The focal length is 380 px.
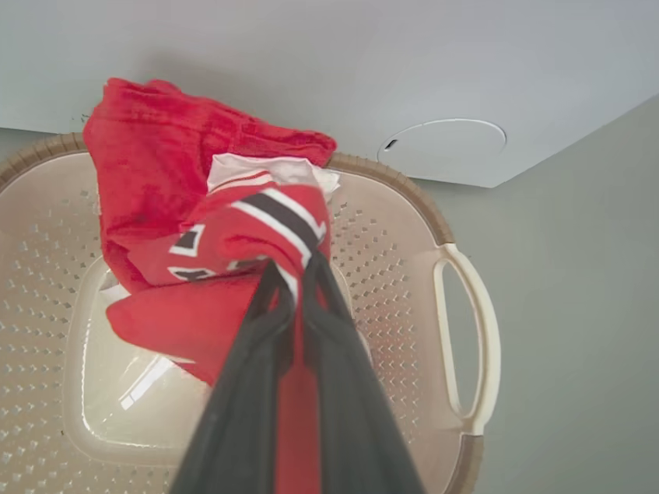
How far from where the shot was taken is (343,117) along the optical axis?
31.1 centimetres

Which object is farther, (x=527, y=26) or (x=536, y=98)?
(x=536, y=98)

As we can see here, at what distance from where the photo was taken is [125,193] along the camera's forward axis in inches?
8.72

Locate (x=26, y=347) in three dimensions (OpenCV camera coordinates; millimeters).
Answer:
(-200, 67, 238)

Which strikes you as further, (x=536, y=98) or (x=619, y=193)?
(x=619, y=193)

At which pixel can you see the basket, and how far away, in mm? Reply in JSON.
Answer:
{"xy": [1, 345], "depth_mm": 217}

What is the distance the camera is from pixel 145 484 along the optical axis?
272 mm

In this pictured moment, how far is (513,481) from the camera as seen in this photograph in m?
0.383

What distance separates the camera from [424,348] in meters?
0.283

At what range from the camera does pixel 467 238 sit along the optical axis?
1.478 feet

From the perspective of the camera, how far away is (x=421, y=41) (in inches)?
9.34

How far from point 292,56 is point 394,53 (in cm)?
6.5

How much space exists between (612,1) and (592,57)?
4.6 cm

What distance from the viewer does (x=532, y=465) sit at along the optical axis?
393 millimetres

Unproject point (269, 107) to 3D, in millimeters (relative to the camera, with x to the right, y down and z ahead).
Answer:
(-47, -109, 296)

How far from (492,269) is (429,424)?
241 millimetres

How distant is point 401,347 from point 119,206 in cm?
22.6

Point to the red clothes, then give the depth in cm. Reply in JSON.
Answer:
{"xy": [158, 180], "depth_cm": 22.5}
